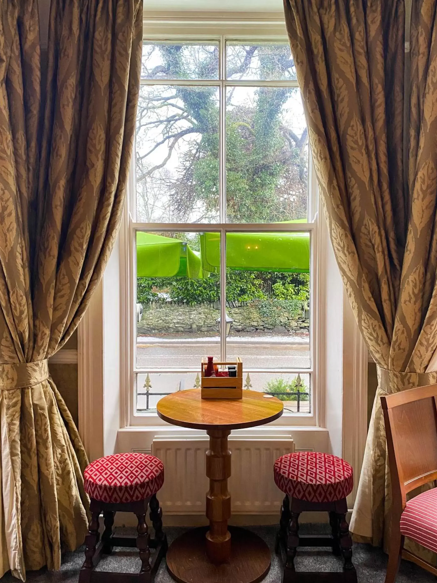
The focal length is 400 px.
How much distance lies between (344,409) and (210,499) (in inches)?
30.4

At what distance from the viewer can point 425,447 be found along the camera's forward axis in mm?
1587

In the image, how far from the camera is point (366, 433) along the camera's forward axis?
196 centimetres

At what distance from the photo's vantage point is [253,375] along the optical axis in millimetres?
2223

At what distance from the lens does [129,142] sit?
185 centimetres

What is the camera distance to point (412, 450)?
1.54 metres

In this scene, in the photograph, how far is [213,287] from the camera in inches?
86.8

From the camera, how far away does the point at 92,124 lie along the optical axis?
1.79 metres

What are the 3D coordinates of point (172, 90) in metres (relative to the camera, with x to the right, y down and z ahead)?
(-0.25, -1.09, 2.17)

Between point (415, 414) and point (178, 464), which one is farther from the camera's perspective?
point (178, 464)

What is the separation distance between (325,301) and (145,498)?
1314mm

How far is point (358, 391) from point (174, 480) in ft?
3.41

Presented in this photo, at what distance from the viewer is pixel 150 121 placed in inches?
86.0

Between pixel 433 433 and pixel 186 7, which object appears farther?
pixel 186 7

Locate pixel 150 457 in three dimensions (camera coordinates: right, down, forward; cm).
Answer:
(-31, 76, 180)

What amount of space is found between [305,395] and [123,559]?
1.20 meters

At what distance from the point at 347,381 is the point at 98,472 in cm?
123

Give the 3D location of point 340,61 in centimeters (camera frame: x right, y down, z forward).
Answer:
(54, -102, 177)

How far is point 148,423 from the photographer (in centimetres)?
219

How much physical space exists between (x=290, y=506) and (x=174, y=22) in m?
2.44
